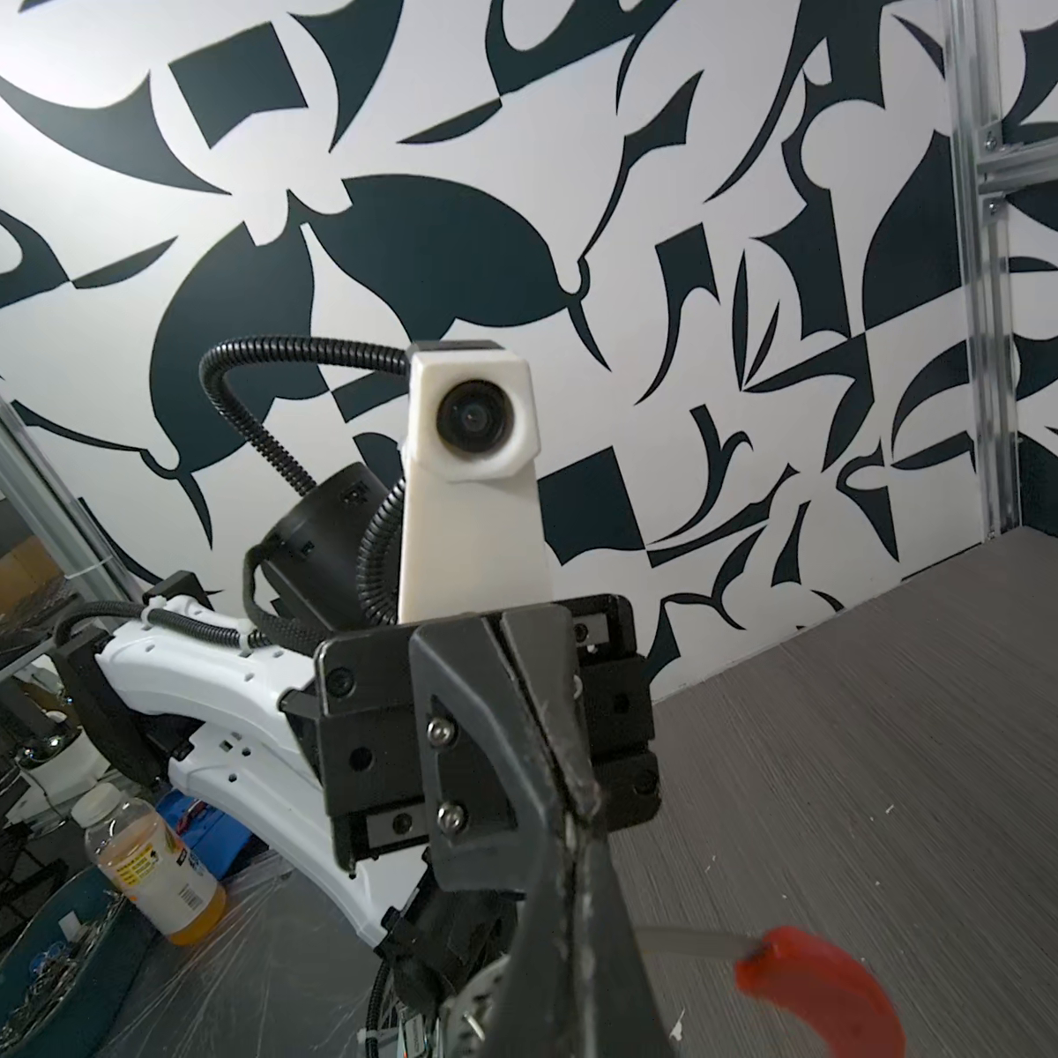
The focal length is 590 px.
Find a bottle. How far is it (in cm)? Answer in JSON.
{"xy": [132, 843], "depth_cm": 63.5}
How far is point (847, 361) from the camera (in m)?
0.71
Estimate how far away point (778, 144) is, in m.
0.62
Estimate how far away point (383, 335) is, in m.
0.61
